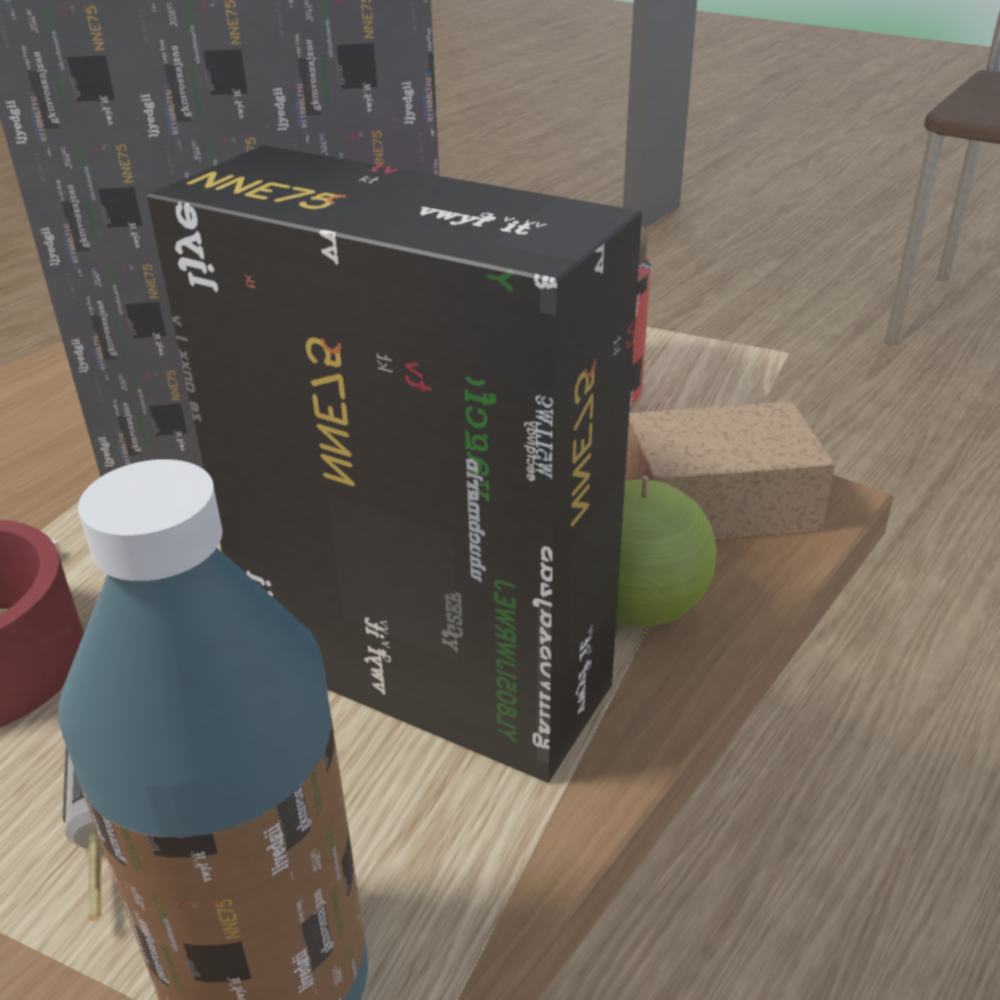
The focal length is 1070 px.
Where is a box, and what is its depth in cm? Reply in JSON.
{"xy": [416, 428], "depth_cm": 35.8}
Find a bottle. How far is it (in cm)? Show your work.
Position in the image: (209, 755)
Opposite edges: (70, 758), (331, 718)
Size in pixels = √((331 − 70)² + (758 − 718)²) = 264 px
Real size ≈ 6.5 cm
Distance = focal length × real size / size in pixels = 1070 × 6.5 / 264 = 26.3 cm
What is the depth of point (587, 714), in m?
0.446
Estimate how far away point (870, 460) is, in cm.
186.1
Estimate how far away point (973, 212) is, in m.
2.813
